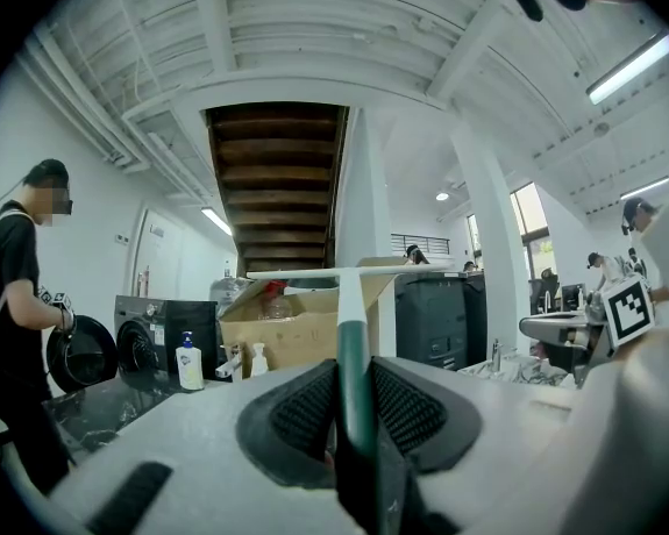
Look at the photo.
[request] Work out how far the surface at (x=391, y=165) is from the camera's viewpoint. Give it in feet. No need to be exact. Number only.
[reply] 15
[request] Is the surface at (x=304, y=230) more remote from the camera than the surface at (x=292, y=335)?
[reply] yes
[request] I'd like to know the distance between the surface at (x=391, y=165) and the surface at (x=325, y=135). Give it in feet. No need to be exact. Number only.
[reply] 13
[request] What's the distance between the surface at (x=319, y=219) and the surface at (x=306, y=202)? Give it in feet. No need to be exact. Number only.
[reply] 1
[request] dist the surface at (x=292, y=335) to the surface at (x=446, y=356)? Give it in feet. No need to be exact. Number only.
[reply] 3
